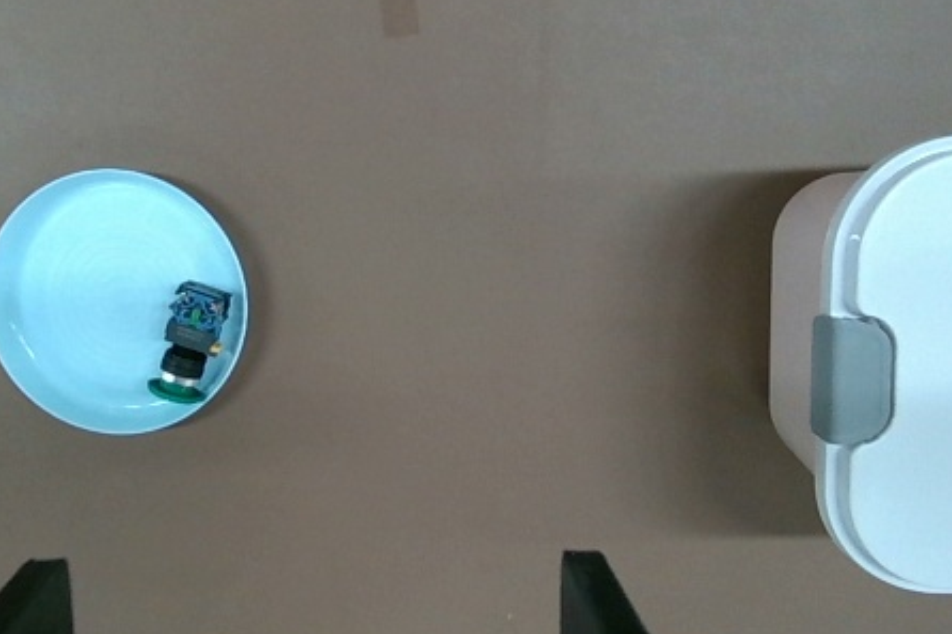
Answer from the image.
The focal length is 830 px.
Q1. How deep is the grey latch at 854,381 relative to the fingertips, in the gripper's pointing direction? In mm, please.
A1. Approx. 245 millimeters.

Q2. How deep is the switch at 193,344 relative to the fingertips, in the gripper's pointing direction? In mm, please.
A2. Approx. 384 millimeters.

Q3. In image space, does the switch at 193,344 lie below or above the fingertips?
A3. Above.

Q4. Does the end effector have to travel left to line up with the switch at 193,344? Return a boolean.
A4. True

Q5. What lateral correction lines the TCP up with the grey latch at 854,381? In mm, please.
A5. Right 250 millimeters.

